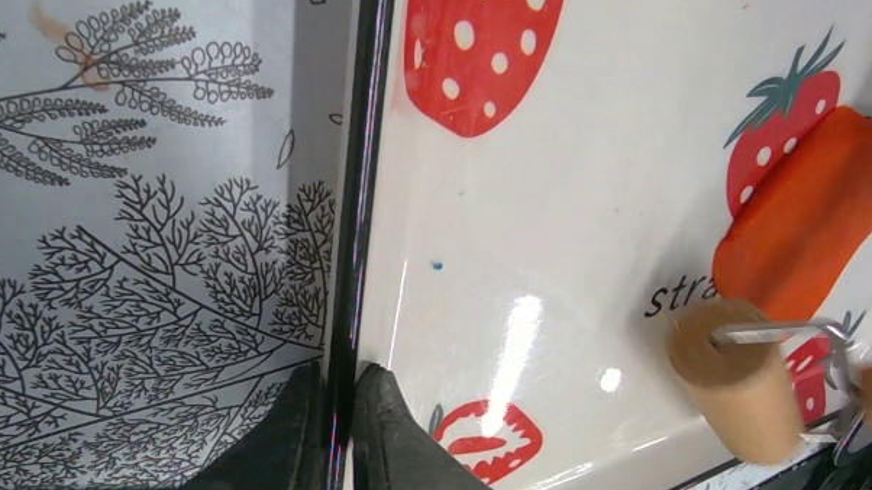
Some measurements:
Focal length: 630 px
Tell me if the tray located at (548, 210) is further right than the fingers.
Yes.
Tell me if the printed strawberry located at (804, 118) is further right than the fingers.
Yes.
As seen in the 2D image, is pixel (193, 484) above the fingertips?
No.
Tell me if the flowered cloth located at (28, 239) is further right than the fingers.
No.
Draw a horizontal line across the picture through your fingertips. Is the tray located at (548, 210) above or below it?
Above.
